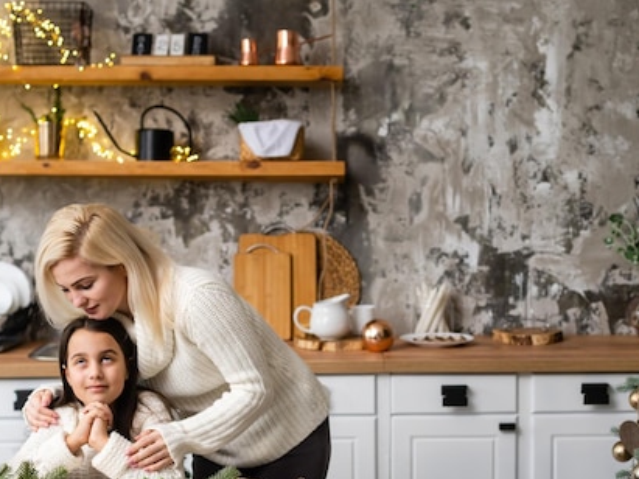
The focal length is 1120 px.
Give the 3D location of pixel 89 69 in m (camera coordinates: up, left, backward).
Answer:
(0.60, 0.81, -3.99)

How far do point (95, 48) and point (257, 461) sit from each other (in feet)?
6.82

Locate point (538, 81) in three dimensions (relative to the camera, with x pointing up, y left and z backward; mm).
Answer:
(594, -824, -4192)

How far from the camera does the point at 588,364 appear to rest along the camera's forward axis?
3.67 metres

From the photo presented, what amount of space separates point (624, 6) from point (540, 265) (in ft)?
3.34

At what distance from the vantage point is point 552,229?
422 centimetres

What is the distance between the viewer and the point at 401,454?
3.71 meters

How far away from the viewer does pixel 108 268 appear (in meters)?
2.43

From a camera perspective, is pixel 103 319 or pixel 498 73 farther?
pixel 498 73

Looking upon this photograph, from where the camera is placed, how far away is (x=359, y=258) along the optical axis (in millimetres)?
4239

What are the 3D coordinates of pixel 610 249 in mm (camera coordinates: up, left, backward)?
(-38, -1105, -4220)

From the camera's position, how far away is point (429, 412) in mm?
3702

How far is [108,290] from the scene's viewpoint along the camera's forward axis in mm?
2438

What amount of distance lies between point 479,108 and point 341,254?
0.76 meters

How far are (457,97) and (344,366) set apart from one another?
117 cm

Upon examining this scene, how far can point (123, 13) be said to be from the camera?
4202 millimetres

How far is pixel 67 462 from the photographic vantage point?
7.74 ft

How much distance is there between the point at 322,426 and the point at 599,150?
193 cm

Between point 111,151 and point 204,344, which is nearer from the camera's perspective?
point 204,344

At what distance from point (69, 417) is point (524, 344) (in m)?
1.98

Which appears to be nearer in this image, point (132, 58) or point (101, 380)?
point (101, 380)
